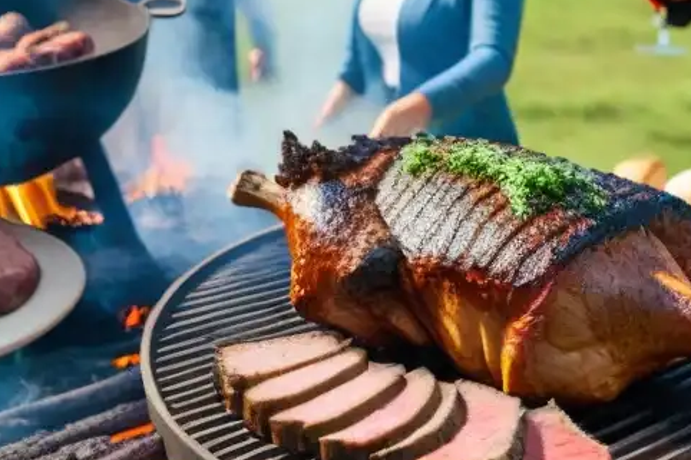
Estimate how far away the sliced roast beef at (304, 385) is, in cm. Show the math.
Opposite edges: (245, 423), (361, 348)
Actual size ≈ 32.3 cm
Apparent size = √((361 − 245)² + (423 − 348)²) = 138 px
Focal length ≈ 1040 px
Distance from the camera = focal length × actual size / apparent size = 1040 × 32.3 / 138 = 243.4 cm
